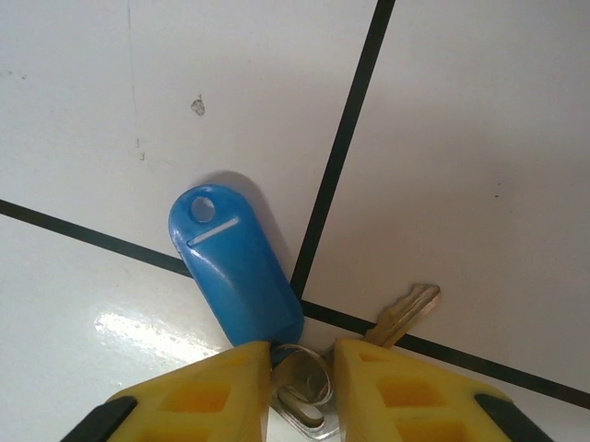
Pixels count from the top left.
Question: Give three numbers, x, y, z, in mm: the position of the blue plastic tag relative to the camera, with axes x right, y down, z forward.
Answer: (-15, 11, 91)

Question: I need the 3D location of the brass key in the camera's coordinate frame (x right, y down, z forward). What is it in mm?
Answer: (28, 23, 91)

